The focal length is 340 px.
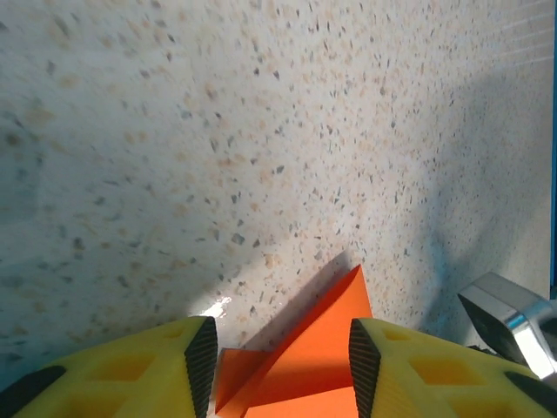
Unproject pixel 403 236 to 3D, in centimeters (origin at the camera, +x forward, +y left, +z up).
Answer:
(18.0, -6.6, -1.5)

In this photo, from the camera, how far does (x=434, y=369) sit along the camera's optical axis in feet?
0.229

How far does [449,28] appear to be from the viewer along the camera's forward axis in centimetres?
20.2

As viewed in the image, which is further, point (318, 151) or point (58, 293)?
point (318, 151)

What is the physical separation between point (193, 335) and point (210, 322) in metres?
0.011

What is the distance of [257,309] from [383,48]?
5.04 inches

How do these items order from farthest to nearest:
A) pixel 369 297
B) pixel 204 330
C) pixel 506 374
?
pixel 369 297 → pixel 204 330 → pixel 506 374

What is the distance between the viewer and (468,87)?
0.751 ft

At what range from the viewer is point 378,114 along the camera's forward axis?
15.6cm

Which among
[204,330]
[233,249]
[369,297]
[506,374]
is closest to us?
[506,374]

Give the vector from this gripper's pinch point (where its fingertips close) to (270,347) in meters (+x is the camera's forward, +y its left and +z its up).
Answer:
(0.027, 0.004, -0.015)

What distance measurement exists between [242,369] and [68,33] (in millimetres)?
103

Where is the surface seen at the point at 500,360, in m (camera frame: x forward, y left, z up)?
(0.066, -0.044, -0.030)

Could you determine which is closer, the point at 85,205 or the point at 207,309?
the point at 85,205

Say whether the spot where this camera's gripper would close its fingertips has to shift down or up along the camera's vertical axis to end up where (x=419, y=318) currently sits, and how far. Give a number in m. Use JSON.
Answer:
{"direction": "down", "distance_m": 0.031}

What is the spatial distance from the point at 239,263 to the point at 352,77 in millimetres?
90

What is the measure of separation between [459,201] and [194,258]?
0.199 meters

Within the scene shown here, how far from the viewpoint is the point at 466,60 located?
0.222 metres

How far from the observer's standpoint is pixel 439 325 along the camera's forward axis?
8.76 inches

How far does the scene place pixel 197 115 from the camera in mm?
95

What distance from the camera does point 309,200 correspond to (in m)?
0.128

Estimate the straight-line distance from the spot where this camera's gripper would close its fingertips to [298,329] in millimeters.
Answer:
31

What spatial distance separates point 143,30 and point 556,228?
62.0 centimetres

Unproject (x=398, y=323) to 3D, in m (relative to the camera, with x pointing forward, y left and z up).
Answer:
(0.183, -0.065, -0.062)

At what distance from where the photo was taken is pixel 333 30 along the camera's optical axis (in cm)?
13.1

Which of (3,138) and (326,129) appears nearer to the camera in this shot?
(3,138)

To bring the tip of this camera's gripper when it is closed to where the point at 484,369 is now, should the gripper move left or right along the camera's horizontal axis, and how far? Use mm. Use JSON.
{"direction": "right", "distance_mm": 37}
